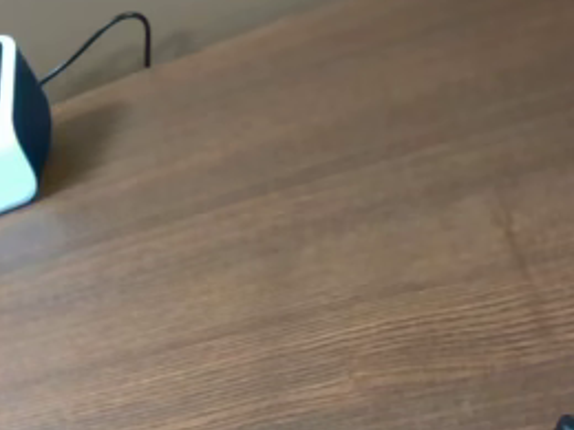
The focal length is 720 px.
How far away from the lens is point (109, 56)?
0.63 metres

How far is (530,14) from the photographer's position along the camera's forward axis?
0.46 m

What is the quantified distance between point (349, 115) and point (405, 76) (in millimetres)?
45

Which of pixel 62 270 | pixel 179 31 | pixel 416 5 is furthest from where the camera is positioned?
pixel 179 31

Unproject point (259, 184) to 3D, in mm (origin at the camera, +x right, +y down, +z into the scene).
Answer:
(-17, -18, 418)

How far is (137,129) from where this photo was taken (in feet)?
1.73

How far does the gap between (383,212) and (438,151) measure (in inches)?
2.00

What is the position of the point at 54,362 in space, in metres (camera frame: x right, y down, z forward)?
(-0.119, 0.076, 0.357)

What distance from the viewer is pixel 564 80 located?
0.40 m

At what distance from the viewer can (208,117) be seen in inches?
19.75

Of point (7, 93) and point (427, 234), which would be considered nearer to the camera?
point (427, 234)

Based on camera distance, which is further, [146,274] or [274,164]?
[274,164]

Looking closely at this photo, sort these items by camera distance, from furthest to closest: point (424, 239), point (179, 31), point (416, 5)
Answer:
point (179, 31), point (416, 5), point (424, 239)

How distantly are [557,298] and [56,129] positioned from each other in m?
0.43

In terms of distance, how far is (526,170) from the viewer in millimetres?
354

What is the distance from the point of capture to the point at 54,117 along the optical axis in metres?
0.60

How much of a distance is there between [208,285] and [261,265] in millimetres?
29

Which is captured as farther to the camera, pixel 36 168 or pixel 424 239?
pixel 36 168

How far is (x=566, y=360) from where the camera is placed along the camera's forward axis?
0.889 feet

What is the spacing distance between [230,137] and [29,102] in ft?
0.53

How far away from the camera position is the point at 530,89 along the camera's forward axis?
0.40 metres

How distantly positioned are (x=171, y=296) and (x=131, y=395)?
61mm

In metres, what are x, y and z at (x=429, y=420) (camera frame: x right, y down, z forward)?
(0.050, 0.074, 0.269)
